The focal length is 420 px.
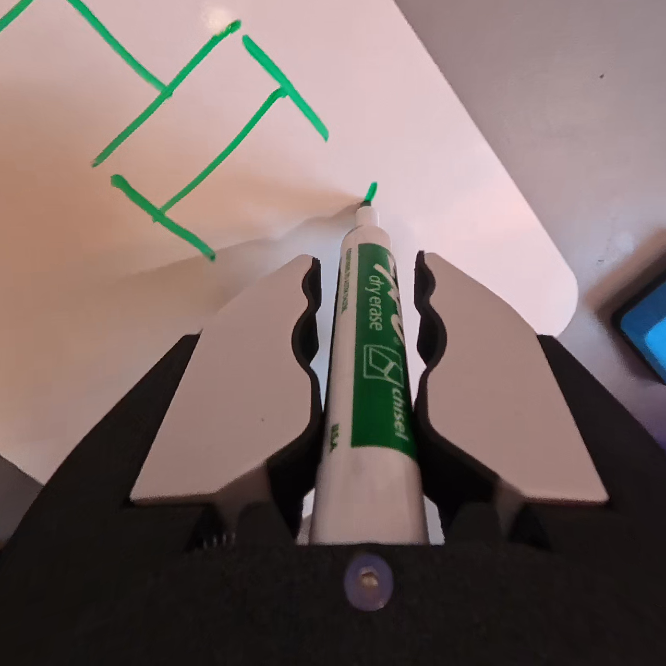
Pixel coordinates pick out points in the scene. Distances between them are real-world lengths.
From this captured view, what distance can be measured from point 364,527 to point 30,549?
45 mm

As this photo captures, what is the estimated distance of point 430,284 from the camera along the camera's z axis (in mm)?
112

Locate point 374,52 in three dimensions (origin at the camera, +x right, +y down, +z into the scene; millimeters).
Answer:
(15, -95, 130)

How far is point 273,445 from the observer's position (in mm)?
73

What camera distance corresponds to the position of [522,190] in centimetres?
14.9

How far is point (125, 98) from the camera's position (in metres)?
0.14

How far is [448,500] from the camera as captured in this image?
7.5 cm

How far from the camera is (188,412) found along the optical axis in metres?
0.08

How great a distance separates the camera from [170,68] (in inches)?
5.27

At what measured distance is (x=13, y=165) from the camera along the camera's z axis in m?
0.15

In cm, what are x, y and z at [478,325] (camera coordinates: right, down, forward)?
(3.4, -0.2, 9.4)

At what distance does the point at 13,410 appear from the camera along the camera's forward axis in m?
0.19

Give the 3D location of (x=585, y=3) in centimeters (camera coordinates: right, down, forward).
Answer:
(8.6, -11.2, 12.3)
